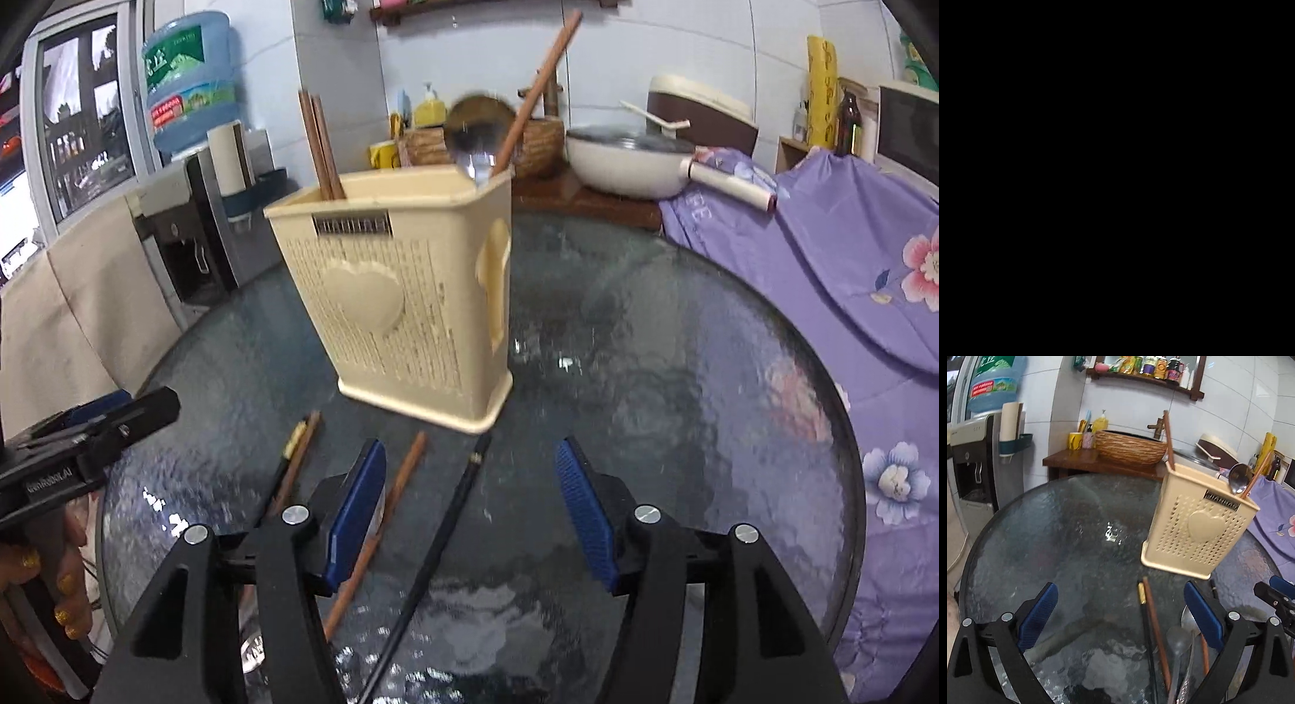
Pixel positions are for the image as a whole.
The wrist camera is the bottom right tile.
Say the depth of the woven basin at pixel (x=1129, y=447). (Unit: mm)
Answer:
Approximately 653 millimeters.
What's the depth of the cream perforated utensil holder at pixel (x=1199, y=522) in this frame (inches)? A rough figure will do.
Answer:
Approximately 8 inches.
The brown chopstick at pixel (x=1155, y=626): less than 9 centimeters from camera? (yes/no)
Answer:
No.
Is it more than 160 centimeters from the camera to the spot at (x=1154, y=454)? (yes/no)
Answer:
No.
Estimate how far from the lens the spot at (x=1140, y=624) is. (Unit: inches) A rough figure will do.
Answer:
Approximately 7 inches.
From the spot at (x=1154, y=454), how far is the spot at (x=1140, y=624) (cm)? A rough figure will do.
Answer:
Approximately 72 centimeters.
